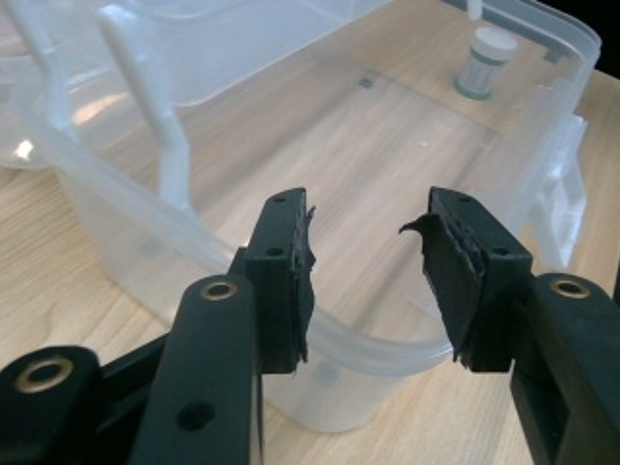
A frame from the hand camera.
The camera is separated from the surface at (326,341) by 11.3 cm.
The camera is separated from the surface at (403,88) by 39.6 cm.
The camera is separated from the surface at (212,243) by 13.0 cm.
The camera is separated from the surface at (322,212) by 28.1 cm.
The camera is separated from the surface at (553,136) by 20.1 cm.
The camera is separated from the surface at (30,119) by 15.5 cm.
